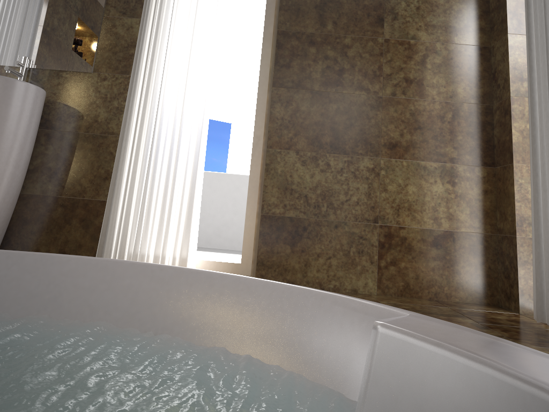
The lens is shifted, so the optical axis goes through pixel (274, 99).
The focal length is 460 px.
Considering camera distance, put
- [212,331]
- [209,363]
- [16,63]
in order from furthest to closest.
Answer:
[16,63] → [212,331] → [209,363]

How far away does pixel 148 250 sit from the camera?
2.42 metres

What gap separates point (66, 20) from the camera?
2.77 metres

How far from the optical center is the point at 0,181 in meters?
2.24

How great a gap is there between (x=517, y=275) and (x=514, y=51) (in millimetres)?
1155

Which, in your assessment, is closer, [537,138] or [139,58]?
[537,138]

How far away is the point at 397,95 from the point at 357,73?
0.26 meters

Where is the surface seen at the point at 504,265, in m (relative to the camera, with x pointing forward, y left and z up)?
(2.38, -1.18, -0.85)

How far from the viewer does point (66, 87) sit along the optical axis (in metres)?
2.67

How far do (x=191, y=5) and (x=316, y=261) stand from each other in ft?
5.29

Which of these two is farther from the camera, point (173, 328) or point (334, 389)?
point (173, 328)

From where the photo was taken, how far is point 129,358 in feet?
2.75

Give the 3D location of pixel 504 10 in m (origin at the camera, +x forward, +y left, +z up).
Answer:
(2.60, -1.29, 0.50)

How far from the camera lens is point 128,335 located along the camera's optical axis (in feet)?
3.24

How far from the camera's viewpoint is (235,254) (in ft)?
14.4

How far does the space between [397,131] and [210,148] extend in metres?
16.3

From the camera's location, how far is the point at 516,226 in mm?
2294

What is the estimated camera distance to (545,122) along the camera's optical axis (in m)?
2.01

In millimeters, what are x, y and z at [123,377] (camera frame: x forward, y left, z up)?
(735, 239, -441)

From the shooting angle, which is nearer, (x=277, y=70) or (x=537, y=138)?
(x=537, y=138)

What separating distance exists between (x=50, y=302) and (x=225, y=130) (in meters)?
18.0

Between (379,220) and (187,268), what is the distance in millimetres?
1594

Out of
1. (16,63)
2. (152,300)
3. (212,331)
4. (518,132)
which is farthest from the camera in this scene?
(16,63)
